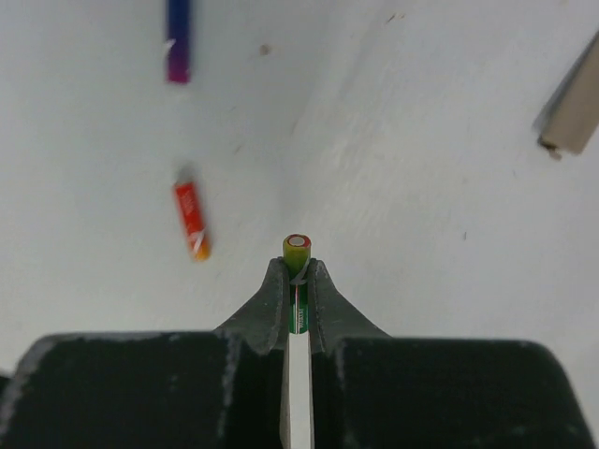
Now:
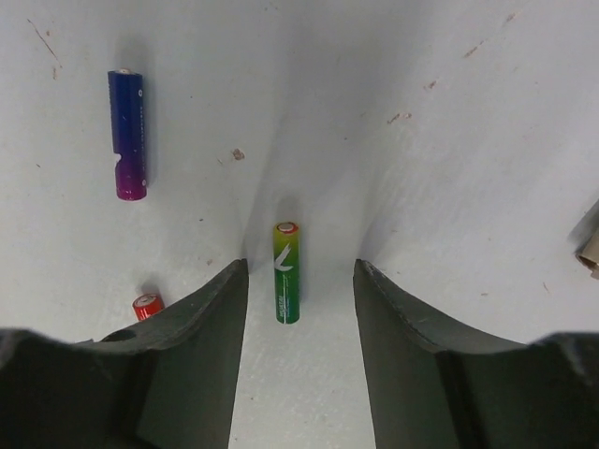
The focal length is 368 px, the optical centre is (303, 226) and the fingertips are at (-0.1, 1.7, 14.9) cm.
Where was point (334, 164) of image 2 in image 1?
[343, 58]
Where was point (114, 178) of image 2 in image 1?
[163, 65]
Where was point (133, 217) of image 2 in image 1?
[175, 105]
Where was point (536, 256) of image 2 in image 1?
[507, 144]
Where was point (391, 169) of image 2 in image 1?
[388, 64]
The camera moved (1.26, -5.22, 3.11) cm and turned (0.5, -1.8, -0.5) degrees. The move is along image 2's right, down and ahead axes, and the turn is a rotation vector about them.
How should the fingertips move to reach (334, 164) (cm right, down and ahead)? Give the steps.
In image 1: (343, 58)
Lens distortion: small
With the camera's turn undone = (343, 58) rotated by (-0.5, 1.8, 0.5) degrees = (356, 62)
Shift in y = 62 - 164 = -102 px
Pixels from centre = 62 - 226 = -164 px
Depth = (focal length * move down - pixels from centre * move ahead) / shift = (368 * (-5.22) - (-164) * 3.11) / (-102) = (-1920.96 - (-510.04)) / (-102) = -1410.92 / (-102) = 13.8 cm
Right of the camera = (x - centre x) * depth / focal length = (334 - 303) * 13.8 / 368 = 1.2 cm
Down from the camera = (y - centre y) * depth / focal length = (164 - 226) * 13.8 / 368 = -2.3 cm
From the fingertips = (right, down, depth) - fingertips = (1.2, -2.3, 13.8) - (-0.1, 1.7, 14.9) = (1.3, -4.0, -1.1) cm
Would the fingertips close on that exact spot? no
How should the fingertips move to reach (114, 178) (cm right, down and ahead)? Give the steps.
In image 1: (163, 65)
Lens distortion: small
With the camera's turn undone = (163, 65) rotated by (-0.5, 1.8, 0.5) degrees = (178, 69)
Shift in y = 69 - 178 = -109 px
Pixels from centre = 69 - 226 = -157 px
Depth = (focal length * move down - pixels from centre * move ahead) / shift = (368 * (-5.22) - (-157) * 3.11) / (-109) = (-1920.96 - (-488.27)) / (-109) = -1432.69 / (-109) = 13.1 cm
Right of the camera = (x - centre x) * depth / focal length = (114 - 303) * 13.1 / 368 = -6.7 cm
Down from the camera = (y - centre y) * depth / focal length = (178 - 226) * 13.1 / 368 = -1.7 cm
From the fingertips = (right, down, depth) - fingertips = (-6.7, -1.7, 13.1) - (-0.1, 1.7, 14.9) = (-6.6, -3.4, -1.8) cm
Would the fingertips close on that exact spot? no
